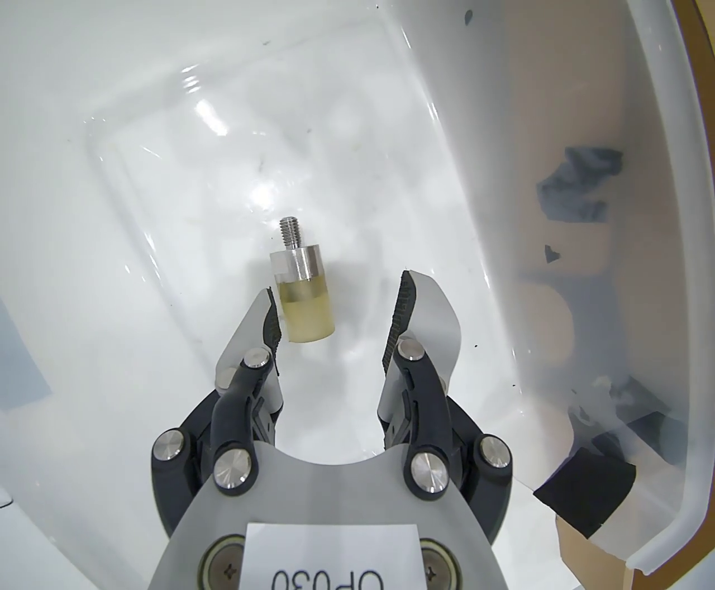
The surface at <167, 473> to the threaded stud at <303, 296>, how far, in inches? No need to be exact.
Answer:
3in
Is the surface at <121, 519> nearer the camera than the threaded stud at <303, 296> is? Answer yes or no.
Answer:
no
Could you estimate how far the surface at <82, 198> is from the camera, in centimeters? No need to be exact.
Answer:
13cm
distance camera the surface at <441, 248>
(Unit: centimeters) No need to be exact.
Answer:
15cm
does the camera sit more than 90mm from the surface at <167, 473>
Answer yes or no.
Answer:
no
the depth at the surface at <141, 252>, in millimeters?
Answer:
140mm
